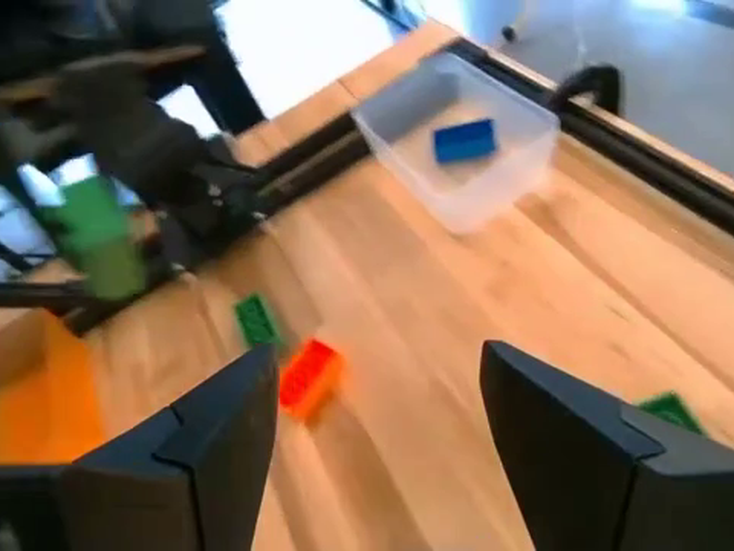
If a tool sweeps the green block seen at <670, 406> leftward in the camera image, does the green block seen at <670, 406> get closer to the red-orange block seen at <309, 375>?
Yes.

Which way would a fan aimed from the green block seen at <670, 406> at the red-orange block seen at <309, 375> push the air, left or right as seen by the camera?
Left.

